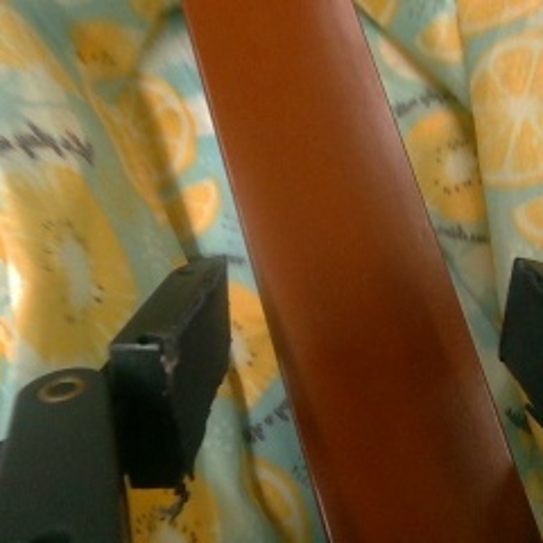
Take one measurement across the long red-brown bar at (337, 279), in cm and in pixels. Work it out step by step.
Physical span ≈ 4.3 cm
Opposite edges: (266, 303), (438, 245)
Span in the image = sqrt((438 - 266)^2 + (303 - 245)^2) = 182 px
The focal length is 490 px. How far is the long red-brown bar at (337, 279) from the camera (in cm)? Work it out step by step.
Distance from the camera = focal length * physical span / span in the image = 490 * 4.3 / 182 = 11.6 cm
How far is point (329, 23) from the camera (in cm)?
13.3
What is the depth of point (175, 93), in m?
0.188
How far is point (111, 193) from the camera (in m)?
0.130
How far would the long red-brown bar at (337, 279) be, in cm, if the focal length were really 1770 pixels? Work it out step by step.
Distance from the camera = focal length * physical span / span in the image = 1770 * 4.3 / 182 = 41.8 cm
